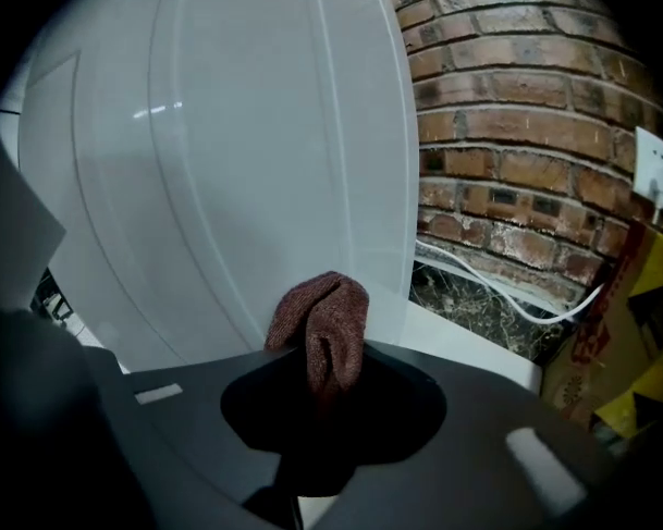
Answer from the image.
Behind the bunched reddish-brown cloth located at x=324, y=316, at a greater camera distance, sits the spot at pixel x=428, y=248, by twenty-two centimetres.
Behind the spot at pixel x=442, y=135, at a greater camera distance, sits the spot at pixel x=426, y=266, by twelve centimetres.
Behind the spot at pixel x=341, y=286, at a greater camera distance, sits the spot at pixel x=424, y=140, by thirteen centimetres.
The Euclidean distance from the bunched reddish-brown cloth located at x=324, y=316 to the spot at pixel x=323, y=376 measures three centimetres.
The depth at the spot at pixel x=343, y=279 is ten centimetres.
Taking depth into account, the spot at pixel x=442, y=135 and the spot at pixel x=343, y=279 are thirty-one centimetres apart.
Relative to the camera, the spot at pixel x=323, y=376 sits at a depth of eight centimetres.
